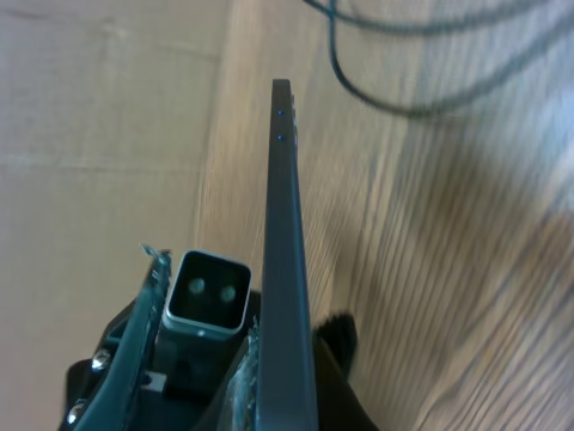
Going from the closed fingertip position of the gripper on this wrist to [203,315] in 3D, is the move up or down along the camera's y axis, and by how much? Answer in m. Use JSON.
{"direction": "down", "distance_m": 0.020}

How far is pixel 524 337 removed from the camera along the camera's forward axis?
23.7 centimetres

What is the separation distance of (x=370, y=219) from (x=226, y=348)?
168mm

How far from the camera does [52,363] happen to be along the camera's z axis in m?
0.506

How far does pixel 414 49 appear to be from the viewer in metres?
0.275

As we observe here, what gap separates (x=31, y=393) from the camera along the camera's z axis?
50.7 cm

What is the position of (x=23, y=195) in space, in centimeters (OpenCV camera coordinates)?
(-27.3, -2.0, 40.6)

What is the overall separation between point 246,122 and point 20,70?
0.217 meters

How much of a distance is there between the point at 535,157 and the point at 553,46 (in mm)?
62

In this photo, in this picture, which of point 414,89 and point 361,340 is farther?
point 361,340

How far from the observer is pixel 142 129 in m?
0.452

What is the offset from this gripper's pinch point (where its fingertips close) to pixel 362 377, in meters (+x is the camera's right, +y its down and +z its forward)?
(0.065, 0.108, 0.245)

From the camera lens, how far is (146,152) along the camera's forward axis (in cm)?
46.5

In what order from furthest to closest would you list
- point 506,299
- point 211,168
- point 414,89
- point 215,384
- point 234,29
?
1. point 211,168
2. point 234,29
3. point 414,89
4. point 506,299
5. point 215,384

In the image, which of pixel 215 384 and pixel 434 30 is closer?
pixel 215 384

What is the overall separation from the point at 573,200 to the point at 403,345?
16.1 cm

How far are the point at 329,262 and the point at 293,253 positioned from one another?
274mm

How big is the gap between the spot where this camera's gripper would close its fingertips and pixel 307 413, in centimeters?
3.4

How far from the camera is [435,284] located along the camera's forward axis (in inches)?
11.00

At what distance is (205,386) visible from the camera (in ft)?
0.594

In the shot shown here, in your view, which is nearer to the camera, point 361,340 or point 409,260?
point 409,260

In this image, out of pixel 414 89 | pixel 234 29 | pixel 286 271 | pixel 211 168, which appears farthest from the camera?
pixel 211 168

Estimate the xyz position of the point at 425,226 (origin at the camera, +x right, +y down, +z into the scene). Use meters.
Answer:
(0.102, 0.008, 0.282)

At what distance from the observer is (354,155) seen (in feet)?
1.070

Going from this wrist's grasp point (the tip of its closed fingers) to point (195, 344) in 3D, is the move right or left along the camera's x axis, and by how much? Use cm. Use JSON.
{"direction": "left", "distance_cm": 4.9}

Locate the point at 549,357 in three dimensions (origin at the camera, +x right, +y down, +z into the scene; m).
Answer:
(0.158, 0.085, 0.227)

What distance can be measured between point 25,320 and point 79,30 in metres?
0.332
